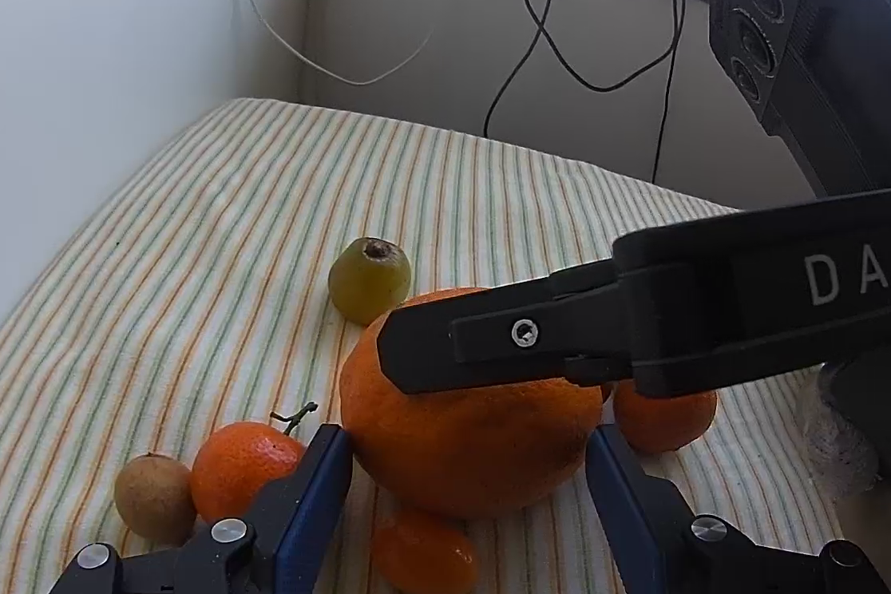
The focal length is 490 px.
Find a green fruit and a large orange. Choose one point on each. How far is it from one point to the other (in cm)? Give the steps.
Green fruit: pixel (370, 280), depth ≈ 17.9 cm
Large orange: pixel (472, 440), depth ≈ 10.7 cm
Difference across the image ≈ 5.4 cm
Depth difference = 17.9 - 10.7 = 7.2 cm
Distance = √(difference across the image² + depth difference²) = √(5.4² + 7.2²) = 9.0 cm
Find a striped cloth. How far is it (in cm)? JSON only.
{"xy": [160, 288], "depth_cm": 17.5}
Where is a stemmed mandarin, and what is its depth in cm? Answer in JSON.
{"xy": [244, 468], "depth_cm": 10.3}
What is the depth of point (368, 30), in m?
0.45
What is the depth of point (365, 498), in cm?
13.6
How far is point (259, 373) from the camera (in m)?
0.16
